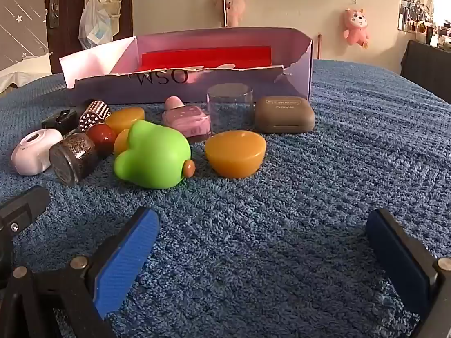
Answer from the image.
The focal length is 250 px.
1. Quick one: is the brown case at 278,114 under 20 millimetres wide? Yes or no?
no
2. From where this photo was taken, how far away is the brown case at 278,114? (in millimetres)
195 millimetres
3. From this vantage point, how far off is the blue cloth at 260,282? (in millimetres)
86 millimetres
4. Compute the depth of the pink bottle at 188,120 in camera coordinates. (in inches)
7.1 inches
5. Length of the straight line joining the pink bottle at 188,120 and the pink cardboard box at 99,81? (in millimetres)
155 millimetres
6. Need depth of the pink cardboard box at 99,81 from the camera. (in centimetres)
24.0 centimetres
